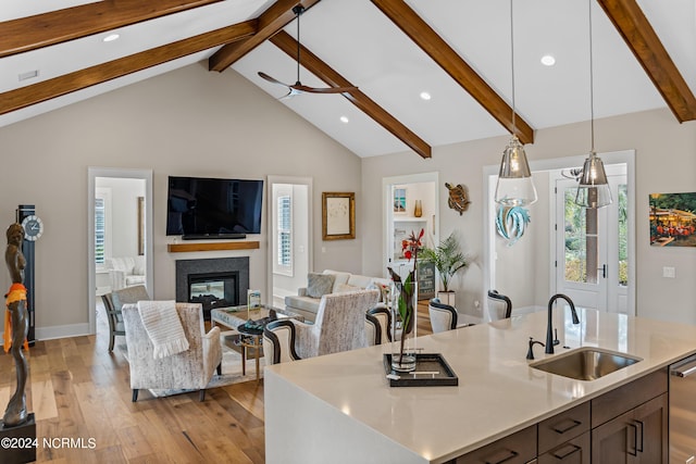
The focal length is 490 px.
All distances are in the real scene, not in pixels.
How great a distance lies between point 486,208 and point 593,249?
1759 millimetres

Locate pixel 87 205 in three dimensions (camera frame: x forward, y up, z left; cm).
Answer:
(686, 36, 362)

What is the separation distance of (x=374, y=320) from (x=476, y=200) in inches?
157

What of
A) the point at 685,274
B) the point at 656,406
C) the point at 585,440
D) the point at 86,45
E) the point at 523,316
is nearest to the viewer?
the point at 585,440

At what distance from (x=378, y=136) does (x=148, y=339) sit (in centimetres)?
546

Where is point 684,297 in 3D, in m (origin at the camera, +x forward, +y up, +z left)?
(5.20, -0.69, -3.55)

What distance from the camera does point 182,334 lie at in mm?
4141

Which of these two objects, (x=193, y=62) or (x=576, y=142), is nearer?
(x=576, y=142)

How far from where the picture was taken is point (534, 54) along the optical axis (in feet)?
17.2

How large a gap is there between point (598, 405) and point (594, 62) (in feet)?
13.6

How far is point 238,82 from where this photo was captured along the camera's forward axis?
815cm

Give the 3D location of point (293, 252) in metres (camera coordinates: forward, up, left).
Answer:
(9.59, -0.40, 1.07)

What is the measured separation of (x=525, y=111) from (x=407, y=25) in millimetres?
2066

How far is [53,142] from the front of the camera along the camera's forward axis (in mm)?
6598

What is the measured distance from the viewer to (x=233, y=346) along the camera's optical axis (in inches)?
240

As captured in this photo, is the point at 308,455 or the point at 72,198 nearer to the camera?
the point at 308,455

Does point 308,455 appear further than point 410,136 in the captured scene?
No

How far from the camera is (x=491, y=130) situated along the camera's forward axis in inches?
276

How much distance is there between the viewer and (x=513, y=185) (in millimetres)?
2809

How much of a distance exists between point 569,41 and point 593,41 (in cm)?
22

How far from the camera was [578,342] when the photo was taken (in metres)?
2.82

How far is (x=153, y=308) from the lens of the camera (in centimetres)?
403

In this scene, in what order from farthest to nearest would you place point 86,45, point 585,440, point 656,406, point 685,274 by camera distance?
point 685,274
point 86,45
point 656,406
point 585,440
